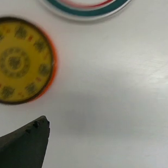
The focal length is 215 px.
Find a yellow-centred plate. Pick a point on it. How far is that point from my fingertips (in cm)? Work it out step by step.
Where the fingertips would meet: pixel (112, 120), depth ≈ 14.9 cm
Yellow-centred plate: pixel (10, 60), depth ≈ 38.3 cm
Ahead = object depth - fingertip depth = 38.3 - 14.9 = 23.4 cm
Right of the fingertips ≈ -18.7 cm
Down from the fingertips ≈ -7.1 cm
Distance = √(ahead² + right² + down²) = √(23.4² + (-18.7)² + (-7.1)²) = 30.8 cm
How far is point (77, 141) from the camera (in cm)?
40.2
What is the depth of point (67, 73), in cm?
39.6
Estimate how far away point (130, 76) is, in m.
0.397
